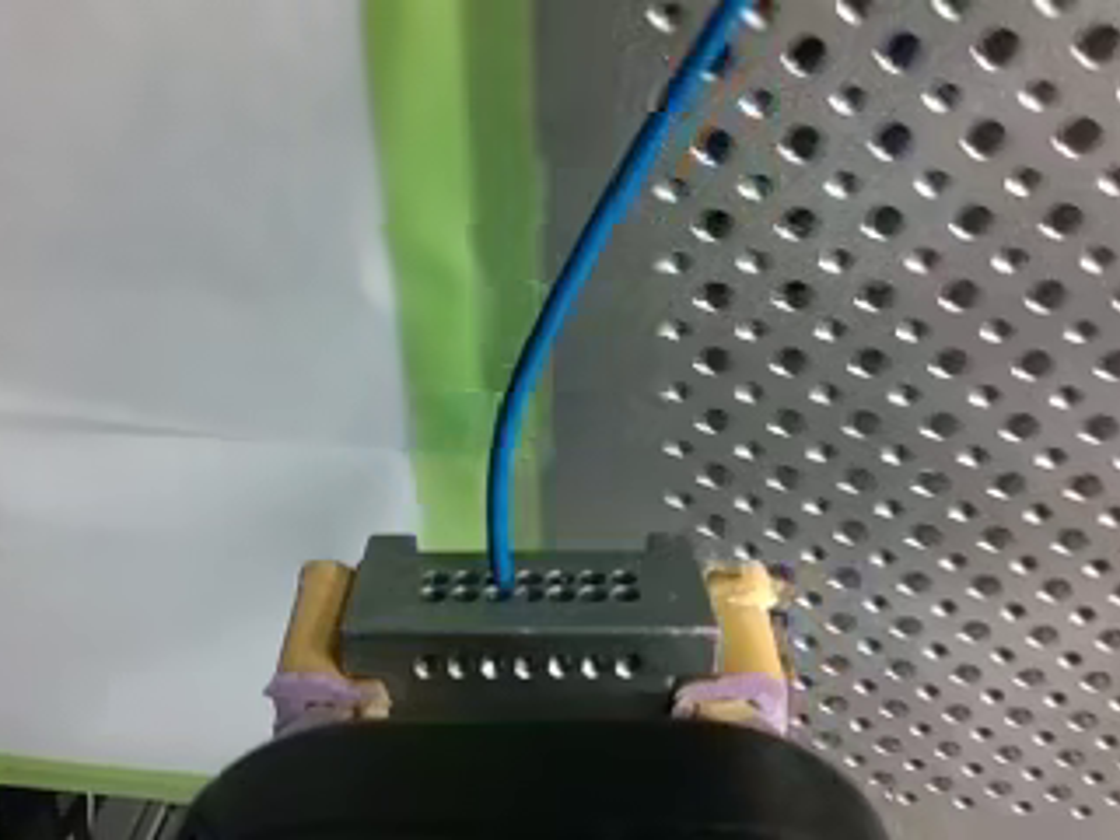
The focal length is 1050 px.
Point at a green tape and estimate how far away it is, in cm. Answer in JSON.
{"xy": [449, 264], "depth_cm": 29.1}
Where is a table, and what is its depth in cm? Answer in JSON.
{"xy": [999, 351], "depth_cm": 27.8}
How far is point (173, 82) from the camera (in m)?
0.27
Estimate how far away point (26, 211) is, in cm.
30.7
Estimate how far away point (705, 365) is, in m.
0.30
